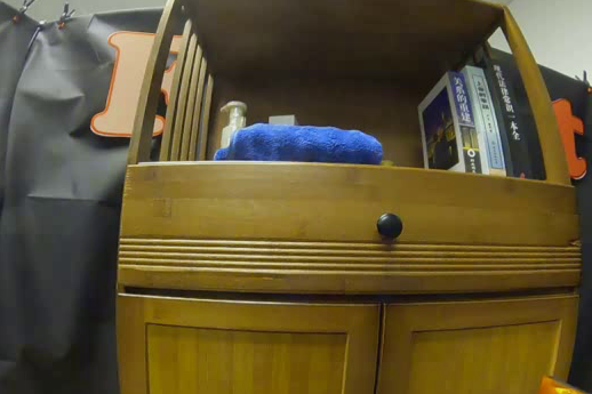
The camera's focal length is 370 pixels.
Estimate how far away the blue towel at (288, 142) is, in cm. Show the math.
Actual span ~ 16.7 cm
Edge pixels: (231, 141), (381, 145)
Span in pixels = sqrt((381 - 231)**2 + (145 - 141)**2) = 150 px
Depth = focal length * actual span / span in pixels = 370 * 16.7 / 150 = 41.2 cm
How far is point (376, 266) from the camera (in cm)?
33.8
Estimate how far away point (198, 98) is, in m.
0.657
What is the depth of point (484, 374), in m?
0.332
